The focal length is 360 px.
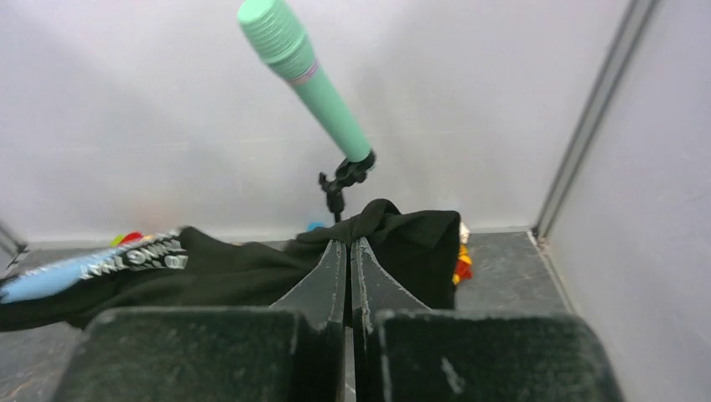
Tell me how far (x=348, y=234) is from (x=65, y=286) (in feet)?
1.005

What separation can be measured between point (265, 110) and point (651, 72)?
1.866ft

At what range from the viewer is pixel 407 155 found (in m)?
0.669

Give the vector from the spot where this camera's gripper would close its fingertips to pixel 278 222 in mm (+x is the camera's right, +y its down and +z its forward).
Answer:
(-161, 27, 638)

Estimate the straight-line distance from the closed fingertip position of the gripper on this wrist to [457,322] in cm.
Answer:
11.7

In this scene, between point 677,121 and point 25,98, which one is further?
point 25,98

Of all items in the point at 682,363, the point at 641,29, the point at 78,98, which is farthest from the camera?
the point at 78,98

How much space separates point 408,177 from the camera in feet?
2.308

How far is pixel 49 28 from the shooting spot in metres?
0.525

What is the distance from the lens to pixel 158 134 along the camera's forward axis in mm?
642

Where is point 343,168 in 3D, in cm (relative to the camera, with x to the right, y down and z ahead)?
(-1.2, -4.0, 43.6)

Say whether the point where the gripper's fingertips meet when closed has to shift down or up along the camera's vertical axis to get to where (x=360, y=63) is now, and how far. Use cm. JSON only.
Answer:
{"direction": "up", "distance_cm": 23.0}

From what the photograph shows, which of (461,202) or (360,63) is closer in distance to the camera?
(360,63)

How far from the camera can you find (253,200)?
74.6 centimetres

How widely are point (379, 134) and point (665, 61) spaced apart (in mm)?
405

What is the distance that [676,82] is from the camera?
1.483ft

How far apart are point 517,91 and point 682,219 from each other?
283 mm

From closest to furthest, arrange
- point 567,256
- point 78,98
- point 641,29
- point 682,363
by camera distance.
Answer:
point 682,363 → point 641,29 → point 78,98 → point 567,256

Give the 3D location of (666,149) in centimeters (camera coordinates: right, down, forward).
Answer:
(40.6, -6.9, 46.5)

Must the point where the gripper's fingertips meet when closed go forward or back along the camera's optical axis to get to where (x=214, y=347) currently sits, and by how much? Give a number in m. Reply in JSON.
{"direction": "back", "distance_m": 0.118}

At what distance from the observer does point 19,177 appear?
28.02 inches

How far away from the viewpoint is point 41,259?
0.796 metres

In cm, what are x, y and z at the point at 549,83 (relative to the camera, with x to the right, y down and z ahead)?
(31.2, -19.0, 57.3)

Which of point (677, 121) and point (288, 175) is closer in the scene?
point (677, 121)

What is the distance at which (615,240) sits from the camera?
556 mm

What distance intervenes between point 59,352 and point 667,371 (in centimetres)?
93.0

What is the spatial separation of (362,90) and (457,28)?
0.546 ft
